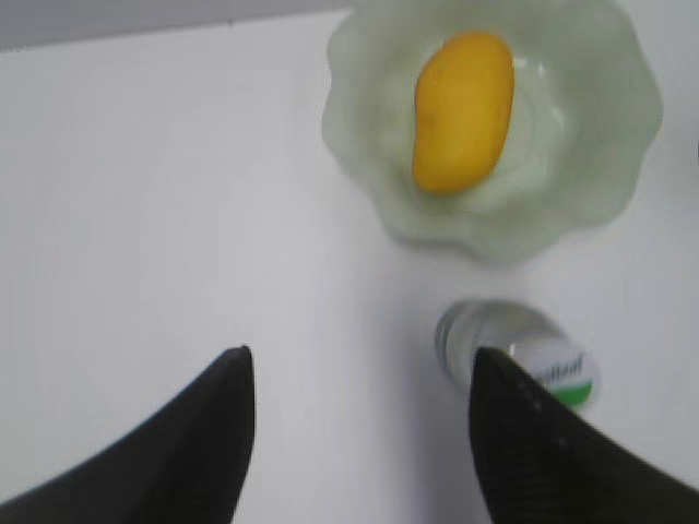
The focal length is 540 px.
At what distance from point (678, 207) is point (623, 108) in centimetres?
8.8

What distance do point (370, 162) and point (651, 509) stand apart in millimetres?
297

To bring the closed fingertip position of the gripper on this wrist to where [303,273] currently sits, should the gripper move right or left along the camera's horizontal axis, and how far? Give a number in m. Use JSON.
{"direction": "left", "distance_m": 0.035}

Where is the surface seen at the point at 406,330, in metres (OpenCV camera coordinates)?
(0.040, 0.061, 0.373)

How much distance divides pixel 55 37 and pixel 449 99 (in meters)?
0.29

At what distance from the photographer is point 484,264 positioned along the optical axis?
37.7 cm

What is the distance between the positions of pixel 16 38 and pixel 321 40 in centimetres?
22.1

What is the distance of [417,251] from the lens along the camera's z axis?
0.38 meters

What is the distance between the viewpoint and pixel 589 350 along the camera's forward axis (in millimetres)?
367

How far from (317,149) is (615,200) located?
0.20 m

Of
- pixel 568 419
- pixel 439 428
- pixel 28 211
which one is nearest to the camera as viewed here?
pixel 568 419

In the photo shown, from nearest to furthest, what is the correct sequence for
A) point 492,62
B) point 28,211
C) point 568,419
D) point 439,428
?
1. point 568,419
2. point 492,62
3. point 439,428
4. point 28,211

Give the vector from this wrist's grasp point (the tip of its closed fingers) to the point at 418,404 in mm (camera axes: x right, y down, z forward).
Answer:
(45, 79, 247)

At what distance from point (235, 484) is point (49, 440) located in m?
0.34

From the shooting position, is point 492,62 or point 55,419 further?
point 55,419

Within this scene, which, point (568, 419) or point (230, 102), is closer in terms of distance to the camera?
point (568, 419)

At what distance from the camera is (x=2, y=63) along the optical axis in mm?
408

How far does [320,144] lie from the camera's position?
0.39 metres

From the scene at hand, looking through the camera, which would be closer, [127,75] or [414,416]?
[414,416]

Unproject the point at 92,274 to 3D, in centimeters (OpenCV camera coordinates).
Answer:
(-18.4, 2.3, 38.7)

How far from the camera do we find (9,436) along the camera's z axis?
0.38m

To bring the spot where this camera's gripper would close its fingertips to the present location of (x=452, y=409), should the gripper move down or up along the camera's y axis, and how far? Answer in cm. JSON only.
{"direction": "down", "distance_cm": 8.2}

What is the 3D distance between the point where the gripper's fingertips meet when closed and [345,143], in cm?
24.0

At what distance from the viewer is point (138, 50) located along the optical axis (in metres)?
0.41

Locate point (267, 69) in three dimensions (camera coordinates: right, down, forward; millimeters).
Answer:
(-61, -129, 400)

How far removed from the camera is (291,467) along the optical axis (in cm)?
36.7

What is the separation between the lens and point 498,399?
98mm
